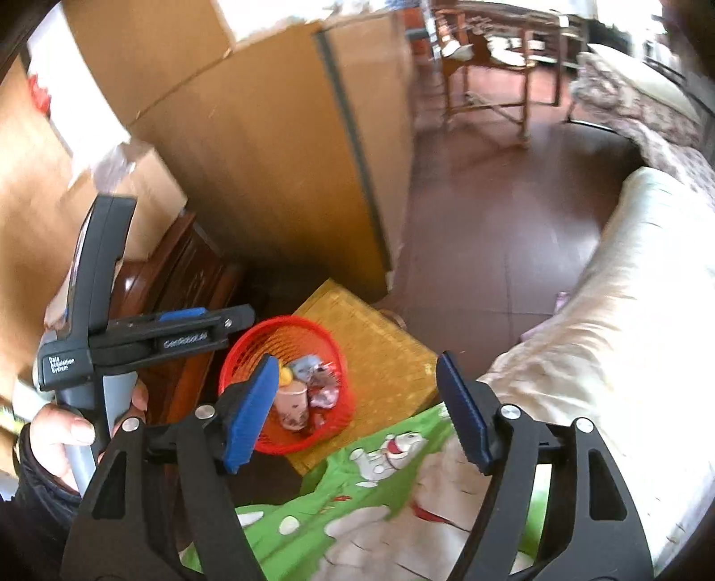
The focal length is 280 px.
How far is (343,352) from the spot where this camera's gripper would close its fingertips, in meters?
0.440

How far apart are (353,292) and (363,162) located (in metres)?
0.453

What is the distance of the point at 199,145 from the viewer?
44.7cm

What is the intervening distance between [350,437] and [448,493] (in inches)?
13.72

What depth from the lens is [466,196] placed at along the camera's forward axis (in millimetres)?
942

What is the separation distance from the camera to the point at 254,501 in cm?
53.7

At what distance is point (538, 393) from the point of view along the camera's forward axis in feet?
0.470

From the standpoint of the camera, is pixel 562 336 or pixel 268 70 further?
pixel 268 70

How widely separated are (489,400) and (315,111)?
1.445 feet

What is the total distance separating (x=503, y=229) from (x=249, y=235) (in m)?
0.793

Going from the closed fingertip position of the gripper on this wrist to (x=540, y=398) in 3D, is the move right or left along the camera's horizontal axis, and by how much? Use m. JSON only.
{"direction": "right", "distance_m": 0.117}

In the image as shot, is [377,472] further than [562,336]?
Yes

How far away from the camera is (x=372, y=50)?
1.426 feet

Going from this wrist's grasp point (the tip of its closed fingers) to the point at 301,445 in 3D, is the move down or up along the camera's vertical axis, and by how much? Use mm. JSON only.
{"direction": "down", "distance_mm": 163}

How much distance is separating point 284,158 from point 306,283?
1.459 ft

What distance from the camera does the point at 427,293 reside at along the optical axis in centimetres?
76.9

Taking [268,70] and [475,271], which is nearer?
[268,70]

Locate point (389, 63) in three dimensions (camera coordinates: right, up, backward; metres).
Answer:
(0.089, 0.632, -0.591)

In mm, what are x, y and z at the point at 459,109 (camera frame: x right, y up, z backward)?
(538, 932, -1172)

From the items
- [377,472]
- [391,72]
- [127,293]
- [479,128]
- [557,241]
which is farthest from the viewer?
[479,128]

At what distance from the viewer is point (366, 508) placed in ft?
0.721

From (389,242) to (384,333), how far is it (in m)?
0.236

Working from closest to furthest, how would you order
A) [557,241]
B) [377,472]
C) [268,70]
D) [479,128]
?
[268,70], [377,472], [557,241], [479,128]

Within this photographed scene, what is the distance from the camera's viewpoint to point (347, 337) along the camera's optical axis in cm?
57.2

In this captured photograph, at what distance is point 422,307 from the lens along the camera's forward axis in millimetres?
747

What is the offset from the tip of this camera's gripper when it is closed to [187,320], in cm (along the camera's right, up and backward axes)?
(-9.7, 1.7, -0.3)

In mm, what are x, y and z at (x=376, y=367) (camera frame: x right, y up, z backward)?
(36, -159, -520)
